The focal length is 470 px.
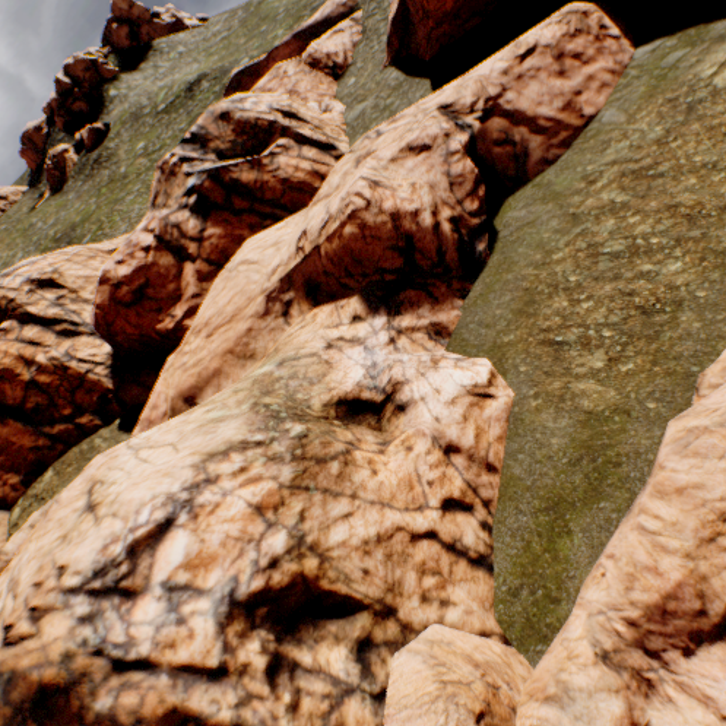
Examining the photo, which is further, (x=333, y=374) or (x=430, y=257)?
(x=430, y=257)

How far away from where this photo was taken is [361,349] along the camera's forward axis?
1333 centimetres

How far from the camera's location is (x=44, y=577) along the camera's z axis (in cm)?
808

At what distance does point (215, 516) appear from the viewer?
334 inches

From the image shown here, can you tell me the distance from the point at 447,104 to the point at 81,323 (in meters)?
22.3

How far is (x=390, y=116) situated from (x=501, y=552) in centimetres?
2393

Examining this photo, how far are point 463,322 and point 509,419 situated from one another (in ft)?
11.9

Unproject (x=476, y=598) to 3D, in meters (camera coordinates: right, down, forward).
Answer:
(2.36, 4.82, 9.24)

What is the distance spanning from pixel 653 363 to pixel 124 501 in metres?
11.1

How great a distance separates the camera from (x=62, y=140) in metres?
67.6

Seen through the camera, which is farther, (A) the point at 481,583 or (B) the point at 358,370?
(B) the point at 358,370

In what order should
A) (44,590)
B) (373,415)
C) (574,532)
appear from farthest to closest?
(373,415), (574,532), (44,590)

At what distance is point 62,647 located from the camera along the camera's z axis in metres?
7.06

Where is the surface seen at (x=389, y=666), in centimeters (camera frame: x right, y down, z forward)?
(47, 518, 778)

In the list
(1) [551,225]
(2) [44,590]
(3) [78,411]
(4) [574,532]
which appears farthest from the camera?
(3) [78,411]

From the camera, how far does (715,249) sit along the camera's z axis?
1050 cm

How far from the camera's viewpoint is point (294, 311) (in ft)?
53.9

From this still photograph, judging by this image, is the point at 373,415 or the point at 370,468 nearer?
the point at 370,468

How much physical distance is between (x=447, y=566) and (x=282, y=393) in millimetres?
5631

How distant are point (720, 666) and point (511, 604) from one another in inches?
153

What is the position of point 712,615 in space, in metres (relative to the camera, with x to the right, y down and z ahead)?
(4.82, 3.49, 5.94)

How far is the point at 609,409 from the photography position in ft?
32.7

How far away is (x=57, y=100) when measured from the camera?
215ft
